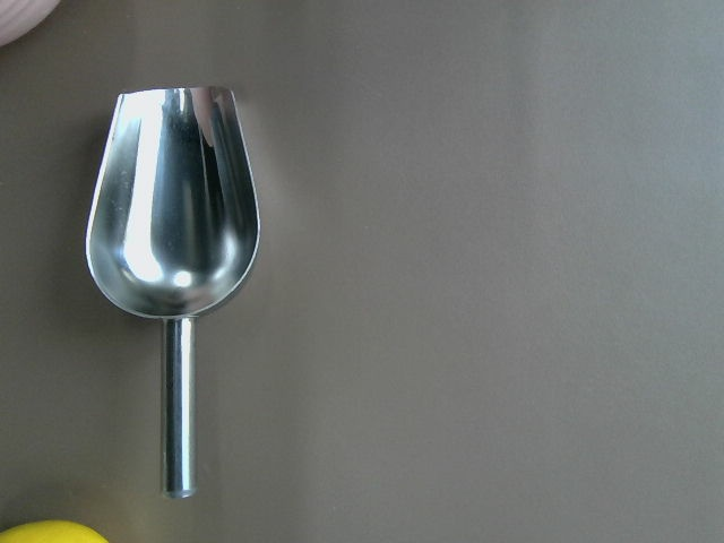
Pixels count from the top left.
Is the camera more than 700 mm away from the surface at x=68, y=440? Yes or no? no
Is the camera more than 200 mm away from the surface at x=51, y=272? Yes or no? yes
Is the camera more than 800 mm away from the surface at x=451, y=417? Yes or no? no
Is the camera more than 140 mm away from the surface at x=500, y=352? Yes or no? yes
